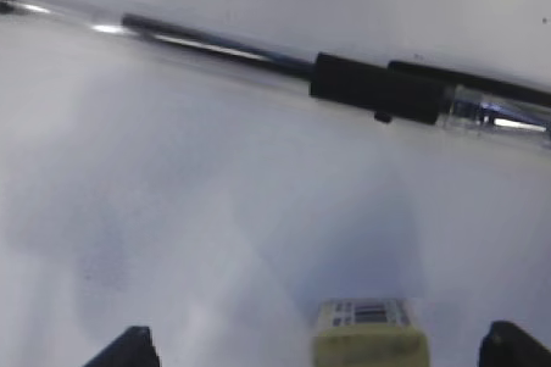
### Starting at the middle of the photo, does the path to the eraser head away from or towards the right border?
towards

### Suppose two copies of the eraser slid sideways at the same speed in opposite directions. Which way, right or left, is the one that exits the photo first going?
right

